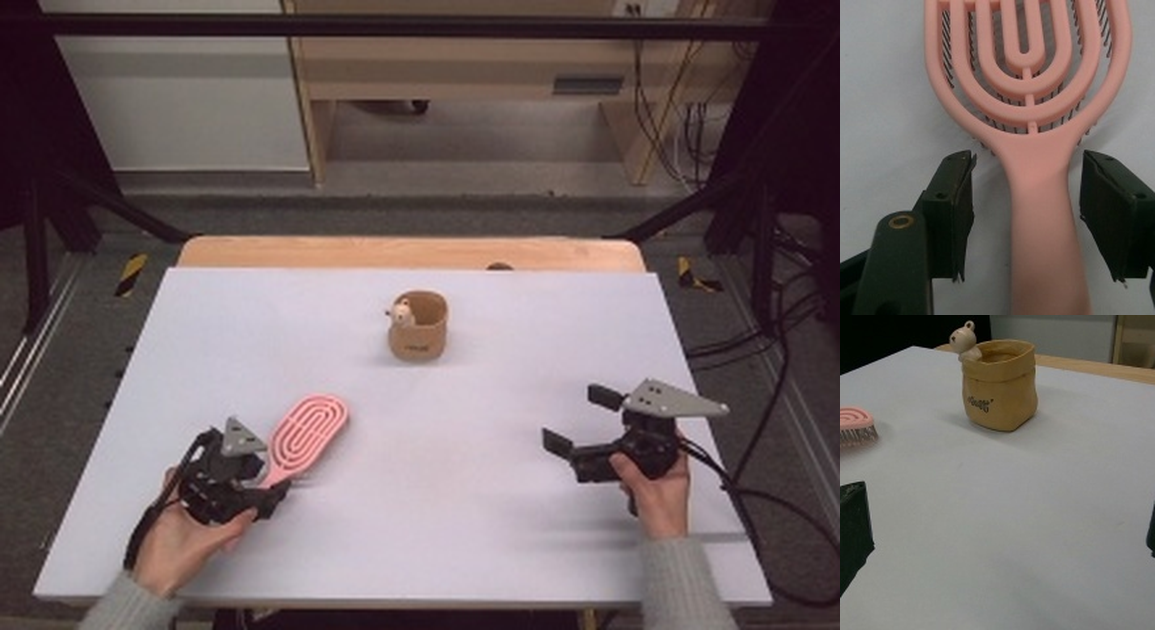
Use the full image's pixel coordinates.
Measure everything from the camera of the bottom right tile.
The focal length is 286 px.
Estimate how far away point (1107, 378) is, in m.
0.38
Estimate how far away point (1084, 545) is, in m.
0.19
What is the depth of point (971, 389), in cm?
29.9
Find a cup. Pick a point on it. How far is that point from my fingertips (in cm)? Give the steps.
Where the fingertips would meet: pixel (1005, 489), depth ≈ 11.2 cm
Cup: pixel (999, 385), depth ≈ 27.7 cm
Ahead = object depth - fingertip depth = 27.7 - 11.2 = 16.5 cm
Right of the fingertips ≈ 0.8 cm
Down from the fingertips ≈ -9.1 cm
Distance = √(ahead² + right² + down²) = √(16.5² + 0.8² + (-9.1)²) = 18.9 cm
